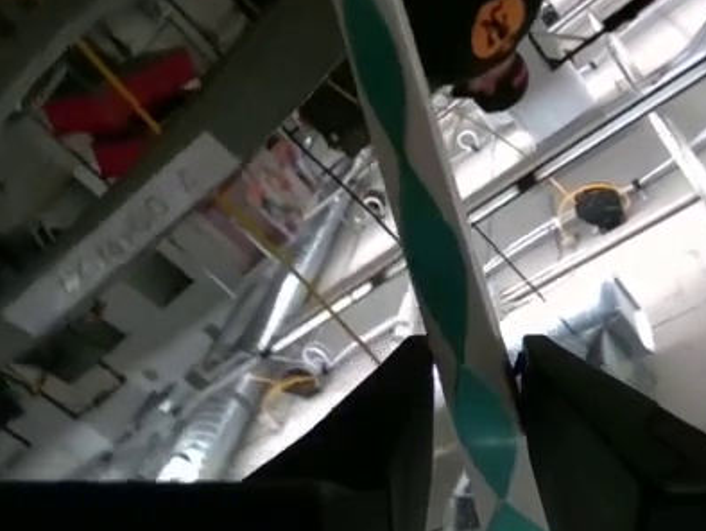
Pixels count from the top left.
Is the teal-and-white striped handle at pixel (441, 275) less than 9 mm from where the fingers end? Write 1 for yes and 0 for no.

0

